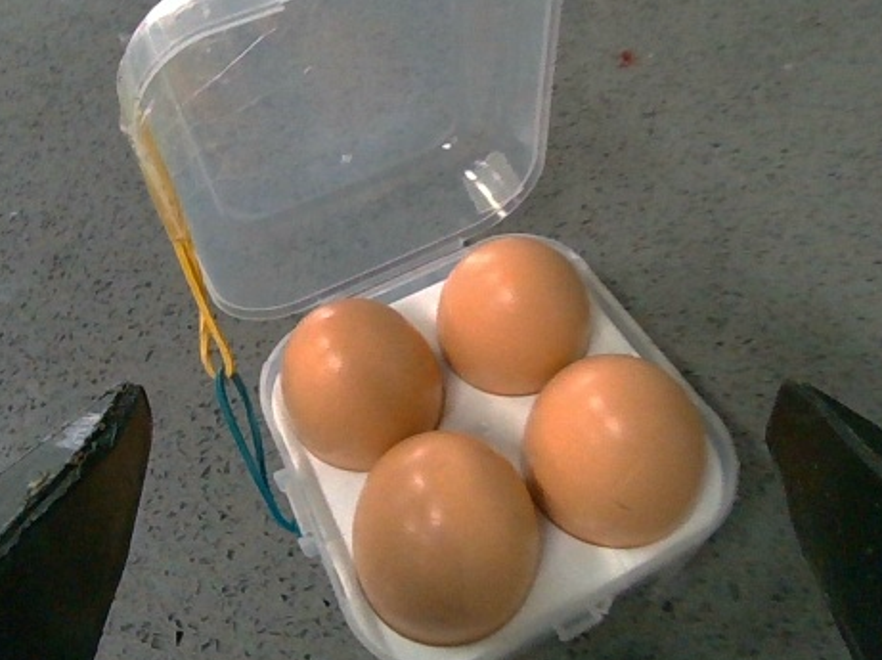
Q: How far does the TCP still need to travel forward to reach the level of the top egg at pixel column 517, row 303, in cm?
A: 8.5
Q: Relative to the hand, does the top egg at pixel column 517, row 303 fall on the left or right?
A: right
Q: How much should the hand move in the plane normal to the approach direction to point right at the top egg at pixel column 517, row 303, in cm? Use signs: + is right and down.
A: 2.6, 4.4
